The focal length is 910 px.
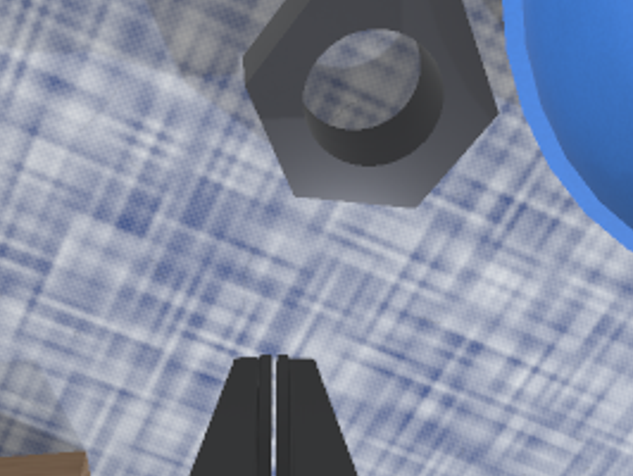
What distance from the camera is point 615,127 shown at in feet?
0.558

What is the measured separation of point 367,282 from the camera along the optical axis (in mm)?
195

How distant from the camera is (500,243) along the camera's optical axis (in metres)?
0.194

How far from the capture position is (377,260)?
19.3 centimetres

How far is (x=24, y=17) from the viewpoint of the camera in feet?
0.539

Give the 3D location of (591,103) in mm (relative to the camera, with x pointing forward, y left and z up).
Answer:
(167, -49, 24)

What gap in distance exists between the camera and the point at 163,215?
0.603 feet

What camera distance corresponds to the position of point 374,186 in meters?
0.163

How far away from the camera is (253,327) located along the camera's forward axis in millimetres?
197

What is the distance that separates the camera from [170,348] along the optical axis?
197 millimetres
